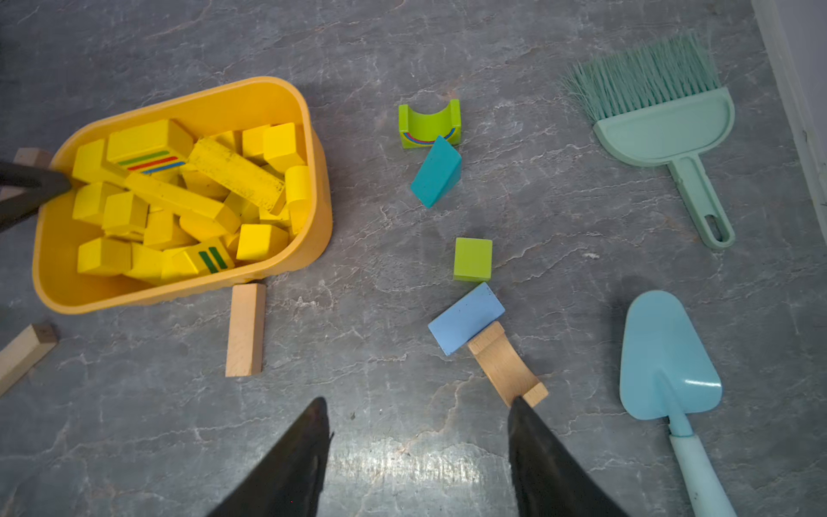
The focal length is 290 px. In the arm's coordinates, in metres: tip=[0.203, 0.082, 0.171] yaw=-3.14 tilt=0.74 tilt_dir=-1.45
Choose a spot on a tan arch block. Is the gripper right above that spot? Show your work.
Tan arch block: at (508, 367)
Going straight down, the gripper lands at: (436, 368)
Offset right in the image ~ 0.058 m
Offset up in the image ~ 0.002 m
Image right, in the arm's axes = (cos(yaw), sin(yaw)) = (cos(-3.14), sin(-3.14)) = (-1.000, -0.002)
Image up, in the arm's axes = (-sin(yaw), cos(yaw)) = (0.002, -1.000)
Move = offset right * image right + offset up * image up = 0.058 * (-1.000, -0.002) + 0.002 * (0.002, -1.000) = (-0.058, -0.002) m
New position = tip + move = (0.203, 0.082) + (-0.058, -0.002) = (0.145, 0.080) m
Length of the move = sqrt((-0.058)**2 + (-0.002)**2) = 0.058 m
Lined up (within 0.02 m)? 0.058 >= 0.02, so no
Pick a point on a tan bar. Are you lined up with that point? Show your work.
Tan bar: at (244, 328)
Going straight down, the gripper lands at: (436, 368)
Offset right in the image ~ -0.171 m
Offset up in the image ~ 0.029 m
Image right, in the arm's axes = (cos(yaw), sin(yaw)) = (cos(-3.14), sin(-3.14)) = (-1.000, -0.002)
Image up, in the arm's axes = (-sin(yaw), cos(yaw)) = (0.002, -1.000)
Move = offset right * image right + offset up * image up = -0.171 * (-1.000, -0.002) + 0.029 * (0.002, -1.000) = (0.171, -0.029) m
New position = tip + move = (0.203, 0.082) + (0.171, -0.029) = (0.374, 0.053) m
Length of the move = sqrt(0.171**2 + (-0.029)**2) = 0.173 m
Lined up (within 0.02 m)? 0.173 >= 0.02, so no
